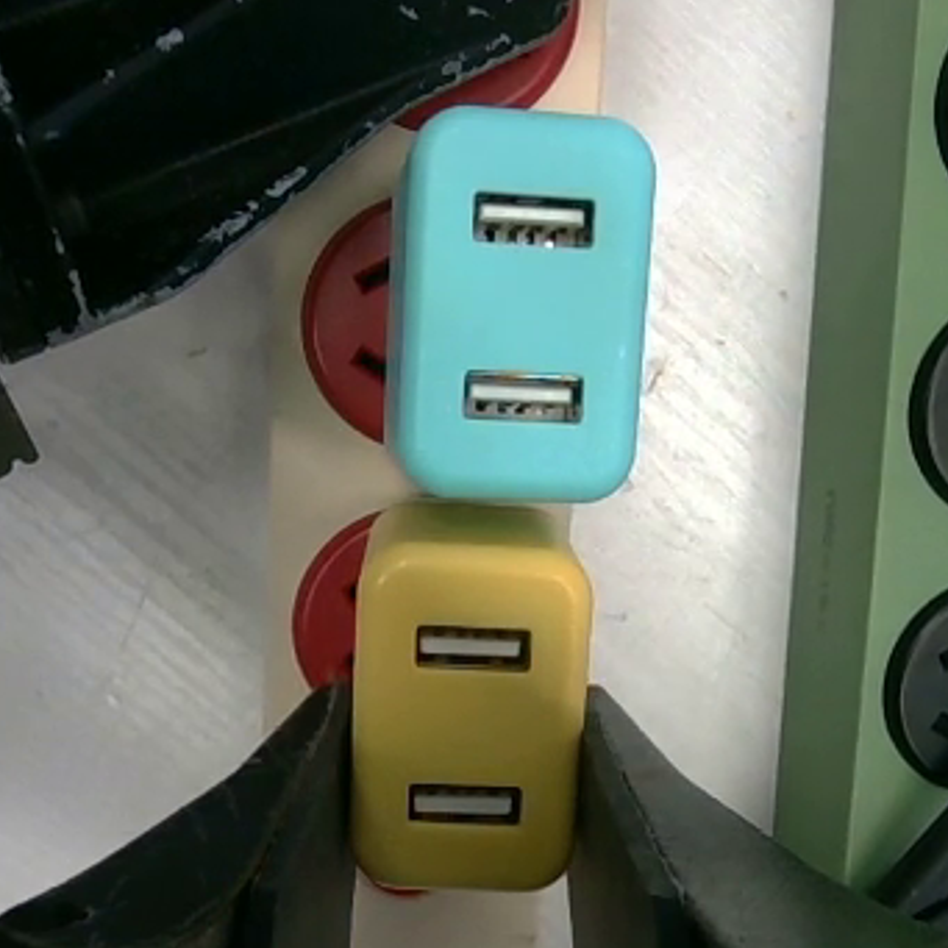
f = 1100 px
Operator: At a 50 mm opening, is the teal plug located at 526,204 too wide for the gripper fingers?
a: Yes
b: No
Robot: b
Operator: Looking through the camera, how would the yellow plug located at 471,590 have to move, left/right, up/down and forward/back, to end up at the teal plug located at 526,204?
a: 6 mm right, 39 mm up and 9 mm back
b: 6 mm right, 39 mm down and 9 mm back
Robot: a
